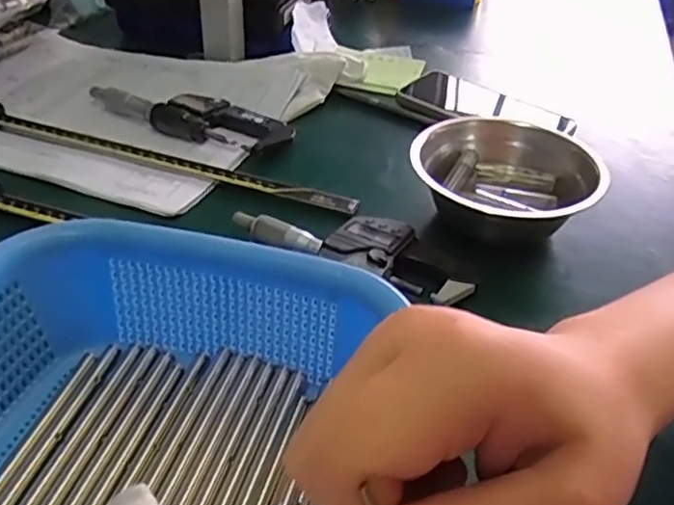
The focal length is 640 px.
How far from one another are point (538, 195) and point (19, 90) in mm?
445

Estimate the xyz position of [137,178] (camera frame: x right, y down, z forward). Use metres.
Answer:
(-0.145, -0.054, 0.473)

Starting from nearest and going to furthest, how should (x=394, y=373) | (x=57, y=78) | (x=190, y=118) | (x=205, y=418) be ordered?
(x=394, y=373) < (x=205, y=418) < (x=190, y=118) < (x=57, y=78)

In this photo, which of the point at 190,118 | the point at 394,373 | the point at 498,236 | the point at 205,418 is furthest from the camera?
the point at 190,118

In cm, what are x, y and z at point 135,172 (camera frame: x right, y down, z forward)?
(-14.8, -5.9, 47.8)

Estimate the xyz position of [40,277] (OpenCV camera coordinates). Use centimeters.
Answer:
(-14.1, 1.2, 31.1)

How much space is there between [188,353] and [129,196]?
16.3 centimetres

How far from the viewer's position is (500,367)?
15.1 centimetres

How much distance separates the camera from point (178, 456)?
288mm

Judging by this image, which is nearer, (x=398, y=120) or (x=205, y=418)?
(x=205, y=418)

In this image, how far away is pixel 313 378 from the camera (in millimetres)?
325

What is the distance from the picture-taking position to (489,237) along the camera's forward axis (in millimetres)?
423

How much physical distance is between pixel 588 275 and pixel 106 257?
0.298m

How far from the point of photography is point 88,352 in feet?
1.110

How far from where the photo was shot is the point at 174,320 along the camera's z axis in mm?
334

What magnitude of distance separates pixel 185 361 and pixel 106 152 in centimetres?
22.7

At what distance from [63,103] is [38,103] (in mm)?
20

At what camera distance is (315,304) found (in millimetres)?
305

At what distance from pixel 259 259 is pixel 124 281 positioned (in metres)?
0.074

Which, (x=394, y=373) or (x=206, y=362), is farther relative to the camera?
(x=206, y=362)

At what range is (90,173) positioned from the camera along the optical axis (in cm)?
47.2

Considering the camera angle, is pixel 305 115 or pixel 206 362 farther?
pixel 305 115

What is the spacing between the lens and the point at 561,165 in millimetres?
460
